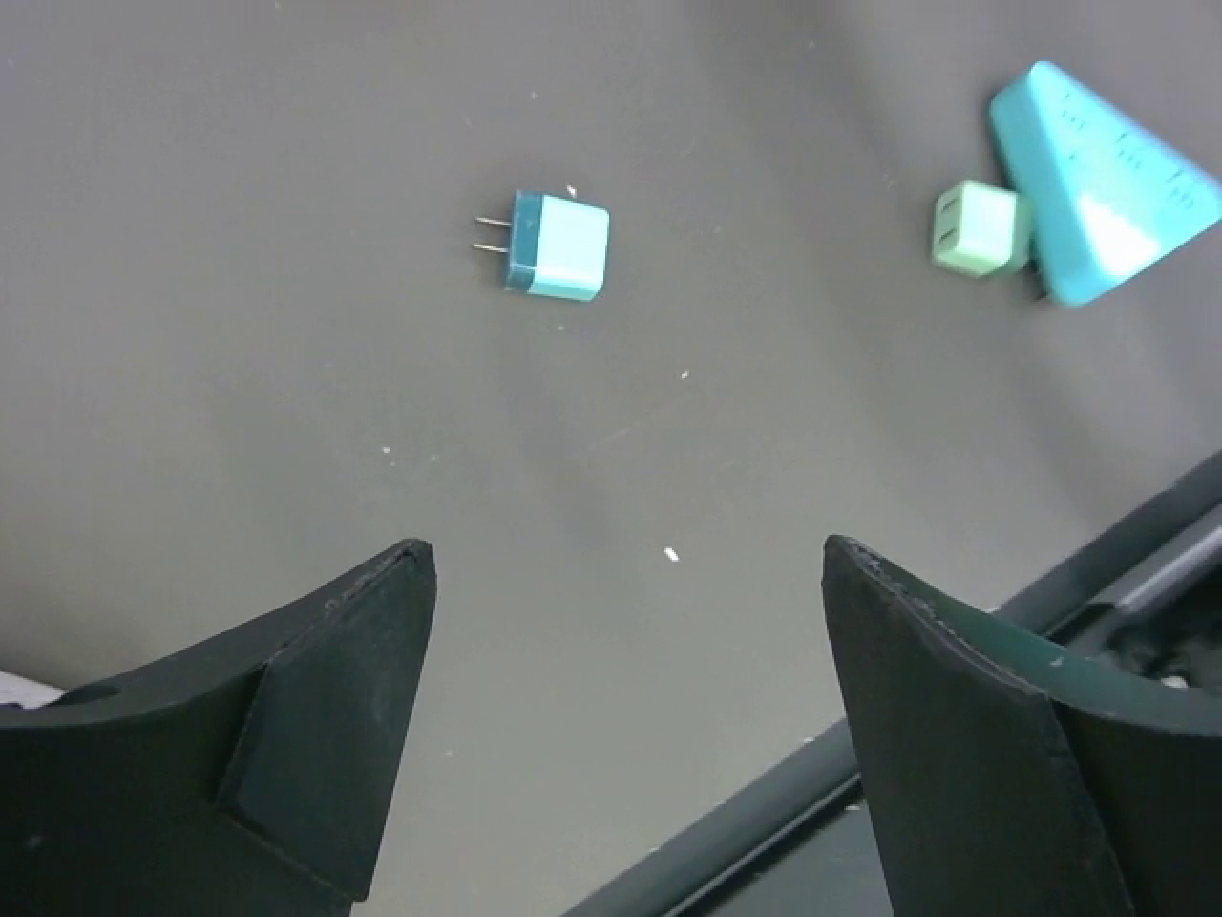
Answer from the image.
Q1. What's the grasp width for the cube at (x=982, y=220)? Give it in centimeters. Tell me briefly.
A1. About 5.1 cm, judging by the image.

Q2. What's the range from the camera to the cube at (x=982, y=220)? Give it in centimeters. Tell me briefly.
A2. 39.9 cm.

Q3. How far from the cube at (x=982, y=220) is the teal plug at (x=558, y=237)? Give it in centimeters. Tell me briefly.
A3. roughly 23.3 cm

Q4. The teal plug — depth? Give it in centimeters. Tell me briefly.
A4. I'd say 33.9 cm.

